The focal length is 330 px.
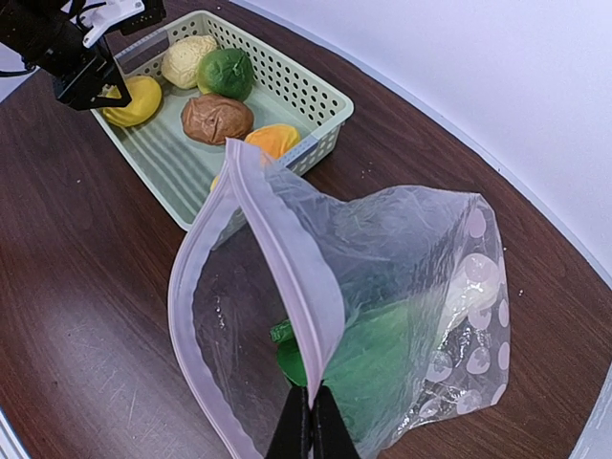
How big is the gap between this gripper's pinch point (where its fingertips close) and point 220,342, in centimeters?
22.9

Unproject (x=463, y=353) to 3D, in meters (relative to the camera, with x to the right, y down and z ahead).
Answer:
(0.148, 0.122, 0.275)

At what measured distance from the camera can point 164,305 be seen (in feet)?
1.008

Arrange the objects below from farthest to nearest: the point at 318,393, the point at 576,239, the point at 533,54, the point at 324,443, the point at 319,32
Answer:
the point at 319,32 > the point at 576,239 > the point at 533,54 > the point at 318,393 > the point at 324,443

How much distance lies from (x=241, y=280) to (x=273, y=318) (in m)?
0.050

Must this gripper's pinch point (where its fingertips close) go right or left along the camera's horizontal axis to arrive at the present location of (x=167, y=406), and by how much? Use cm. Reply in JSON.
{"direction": "left", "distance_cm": 14.4}

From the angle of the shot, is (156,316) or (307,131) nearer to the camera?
(156,316)

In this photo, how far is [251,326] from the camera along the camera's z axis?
30.8 centimetres

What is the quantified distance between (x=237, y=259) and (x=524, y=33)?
412 mm

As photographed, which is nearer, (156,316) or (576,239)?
(156,316)

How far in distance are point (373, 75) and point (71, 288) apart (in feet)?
1.708

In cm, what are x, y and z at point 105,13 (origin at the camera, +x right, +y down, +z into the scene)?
(-20.6, -21.4, 23.1)

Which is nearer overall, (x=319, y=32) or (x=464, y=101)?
(x=464, y=101)

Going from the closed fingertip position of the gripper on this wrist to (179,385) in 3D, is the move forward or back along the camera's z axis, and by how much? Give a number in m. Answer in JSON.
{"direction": "forward", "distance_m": 0.186}

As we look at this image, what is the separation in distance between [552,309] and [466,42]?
360mm

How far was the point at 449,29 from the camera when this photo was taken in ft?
1.104

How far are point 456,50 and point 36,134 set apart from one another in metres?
0.642

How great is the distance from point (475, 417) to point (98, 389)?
1.337 ft

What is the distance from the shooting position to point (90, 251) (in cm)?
32.1

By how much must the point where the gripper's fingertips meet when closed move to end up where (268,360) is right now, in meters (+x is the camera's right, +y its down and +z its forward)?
(-0.043, 0.076, 0.206)

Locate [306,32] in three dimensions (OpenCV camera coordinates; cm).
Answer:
(-0.7, -34.7, 50.6)

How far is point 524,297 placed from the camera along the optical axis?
1.097 ft

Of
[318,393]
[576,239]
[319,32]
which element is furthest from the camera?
[319,32]

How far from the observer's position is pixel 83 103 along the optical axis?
0.889 feet

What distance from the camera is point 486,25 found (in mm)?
297

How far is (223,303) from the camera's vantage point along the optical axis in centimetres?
30.8

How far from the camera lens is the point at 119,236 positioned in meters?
0.331
